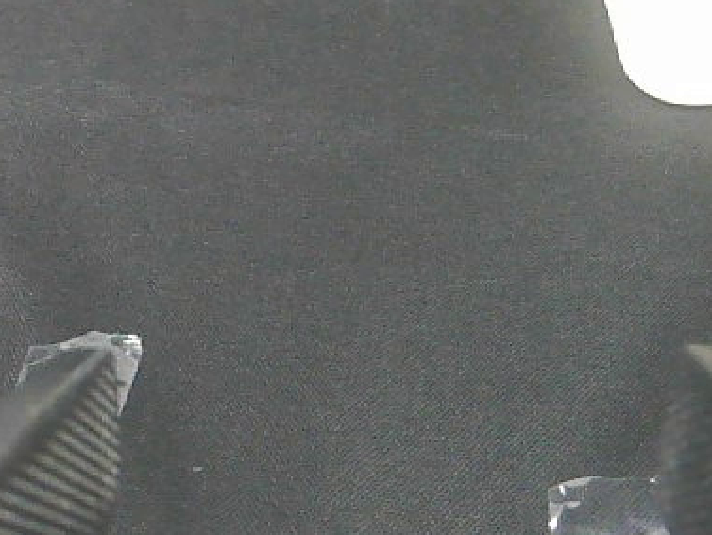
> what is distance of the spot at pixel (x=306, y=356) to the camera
around 0.407 m
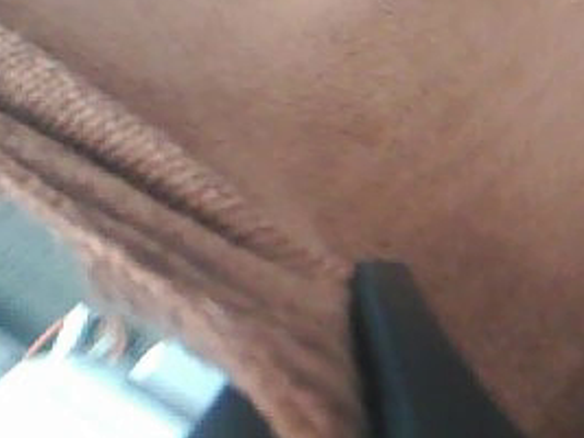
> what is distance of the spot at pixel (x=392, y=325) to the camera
around 0.102 m
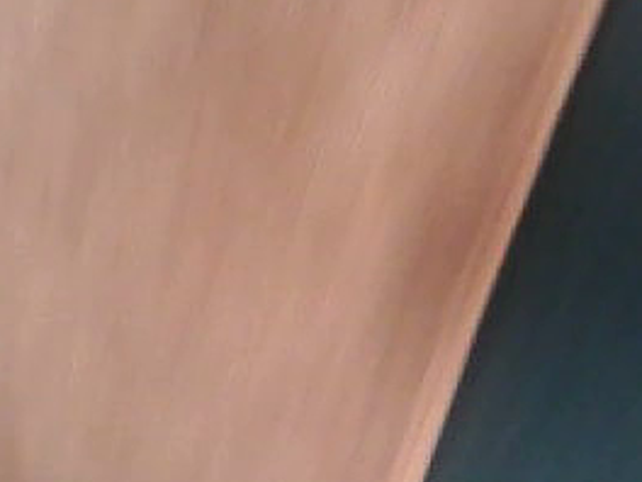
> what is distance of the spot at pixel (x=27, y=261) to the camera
around 0.232 m
